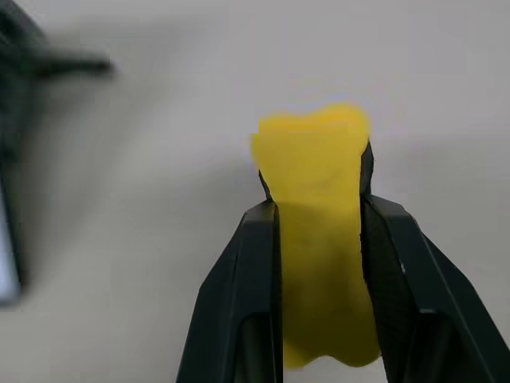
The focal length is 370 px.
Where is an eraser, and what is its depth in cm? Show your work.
Pixel: (313, 164)
Endpoints: (309, 113), (321, 356)
Size in pixels = √((321 - 309)² + (356 - 113)²) = 243 px
Physical size ≈ 6.1 cm
Depth = focal length · physical size / size in pixels = 370 · 6.1 / 243 = 9.3 cm
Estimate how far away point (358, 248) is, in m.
0.088
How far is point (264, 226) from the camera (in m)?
0.076
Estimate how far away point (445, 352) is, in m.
0.061
